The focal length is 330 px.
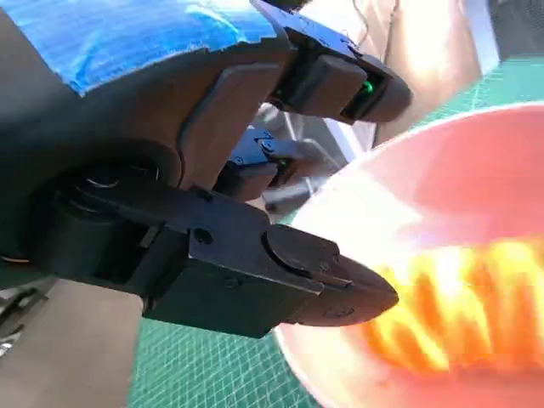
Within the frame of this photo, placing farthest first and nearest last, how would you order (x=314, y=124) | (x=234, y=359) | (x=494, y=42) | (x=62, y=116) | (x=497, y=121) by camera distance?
(x=314, y=124)
(x=494, y=42)
(x=234, y=359)
(x=497, y=121)
(x=62, y=116)

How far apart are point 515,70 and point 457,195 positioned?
0.268 m

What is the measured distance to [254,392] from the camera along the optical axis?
26.9 centimetres

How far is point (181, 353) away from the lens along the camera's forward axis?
0.355 meters

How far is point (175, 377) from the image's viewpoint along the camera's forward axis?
332 millimetres

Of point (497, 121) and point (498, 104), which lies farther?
point (498, 104)

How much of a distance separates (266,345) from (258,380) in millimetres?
31

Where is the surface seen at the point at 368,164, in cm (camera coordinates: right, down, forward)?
(7.0, -3.0, 24.0)

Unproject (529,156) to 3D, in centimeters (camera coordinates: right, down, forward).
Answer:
(15.8, -3.0, 20.1)

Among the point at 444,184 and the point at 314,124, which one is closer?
the point at 444,184

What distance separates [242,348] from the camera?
0.312m

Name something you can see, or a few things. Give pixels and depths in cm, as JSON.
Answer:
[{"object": "bowl", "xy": [476, 178], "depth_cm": 22.8}]

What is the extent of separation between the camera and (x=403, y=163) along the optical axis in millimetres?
239

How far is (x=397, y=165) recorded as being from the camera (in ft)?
0.788

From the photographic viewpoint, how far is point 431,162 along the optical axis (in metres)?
0.235

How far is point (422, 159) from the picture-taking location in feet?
0.771

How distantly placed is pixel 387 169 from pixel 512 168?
0.077 m

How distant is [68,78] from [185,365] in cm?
34.5
